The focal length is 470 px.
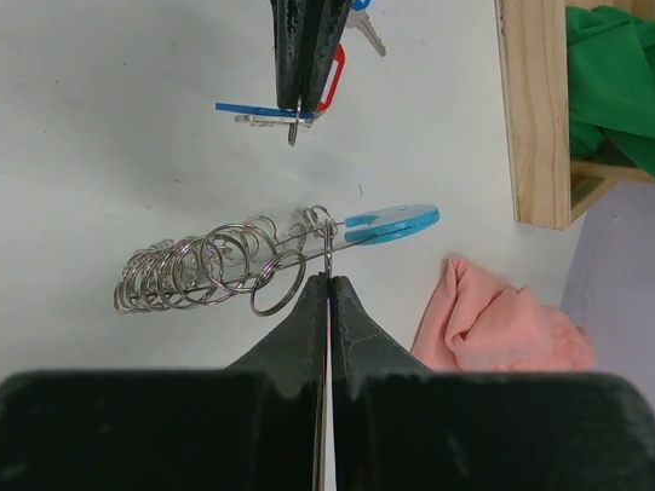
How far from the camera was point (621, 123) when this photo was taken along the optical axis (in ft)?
1.223

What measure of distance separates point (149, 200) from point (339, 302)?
0.550ft

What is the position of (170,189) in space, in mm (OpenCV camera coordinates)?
(-84, -30, 254)

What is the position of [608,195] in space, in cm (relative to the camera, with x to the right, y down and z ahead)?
(35.8, -6.4, 58.9)

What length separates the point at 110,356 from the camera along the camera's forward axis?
0.254 metres

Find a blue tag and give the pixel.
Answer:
(253, 111)

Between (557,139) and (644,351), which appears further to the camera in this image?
(644,351)

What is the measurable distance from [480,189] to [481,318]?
0.388 feet

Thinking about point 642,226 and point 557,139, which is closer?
point 557,139

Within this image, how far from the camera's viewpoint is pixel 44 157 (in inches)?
8.46

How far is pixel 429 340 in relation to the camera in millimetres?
404

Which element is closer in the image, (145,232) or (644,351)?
(145,232)

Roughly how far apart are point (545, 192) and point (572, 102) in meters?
0.085

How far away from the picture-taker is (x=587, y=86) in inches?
15.52

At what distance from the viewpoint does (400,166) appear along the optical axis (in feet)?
1.181

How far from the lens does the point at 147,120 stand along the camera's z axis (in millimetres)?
239

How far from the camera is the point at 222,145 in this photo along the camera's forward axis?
26.7cm

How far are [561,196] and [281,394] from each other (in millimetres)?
451
